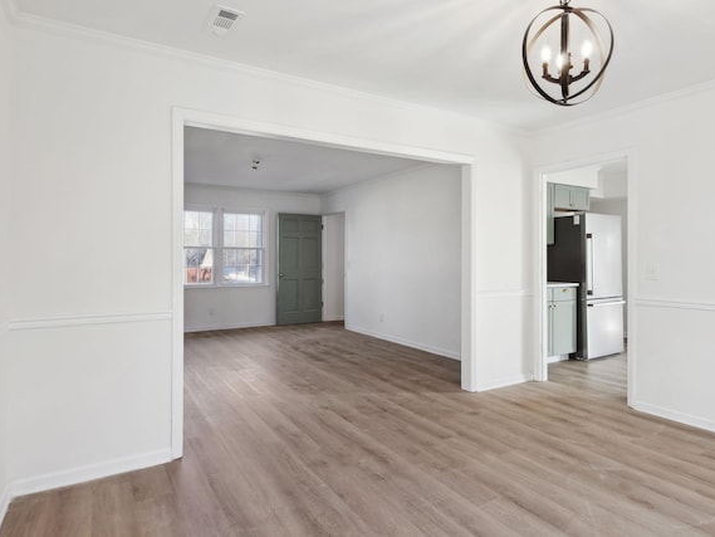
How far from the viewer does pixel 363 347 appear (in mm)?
6383

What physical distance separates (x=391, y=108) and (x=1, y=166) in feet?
8.93

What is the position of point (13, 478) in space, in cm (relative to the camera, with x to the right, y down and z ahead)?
(-186, 113, 238)

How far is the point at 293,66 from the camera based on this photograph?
3.09 m

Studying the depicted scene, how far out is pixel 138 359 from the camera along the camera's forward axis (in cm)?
275

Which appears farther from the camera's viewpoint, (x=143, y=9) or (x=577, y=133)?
(x=577, y=133)

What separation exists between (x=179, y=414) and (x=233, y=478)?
0.58 metres

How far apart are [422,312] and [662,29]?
4285mm

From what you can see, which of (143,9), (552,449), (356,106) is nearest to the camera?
(143,9)

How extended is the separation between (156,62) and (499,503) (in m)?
3.29

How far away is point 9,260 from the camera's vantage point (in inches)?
94.3

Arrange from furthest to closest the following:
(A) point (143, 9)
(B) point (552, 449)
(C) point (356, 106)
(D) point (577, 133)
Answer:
(D) point (577, 133) → (C) point (356, 106) → (B) point (552, 449) → (A) point (143, 9)

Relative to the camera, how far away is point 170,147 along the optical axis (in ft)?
9.29

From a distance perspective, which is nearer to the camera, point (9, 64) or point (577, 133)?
point (9, 64)

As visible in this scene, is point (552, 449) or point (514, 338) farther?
point (514, 338)

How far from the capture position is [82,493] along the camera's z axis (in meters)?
2.43

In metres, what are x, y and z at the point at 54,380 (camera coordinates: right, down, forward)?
(-1.72, 0.64, 2.51)

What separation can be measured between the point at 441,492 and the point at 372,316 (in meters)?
5.01

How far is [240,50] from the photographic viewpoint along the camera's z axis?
287cm

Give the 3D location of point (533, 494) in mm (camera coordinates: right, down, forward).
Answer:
(961, 1234, 2395)

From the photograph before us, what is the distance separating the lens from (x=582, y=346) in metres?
5.55

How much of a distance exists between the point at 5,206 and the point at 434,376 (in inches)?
156

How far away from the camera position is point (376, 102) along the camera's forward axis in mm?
3668
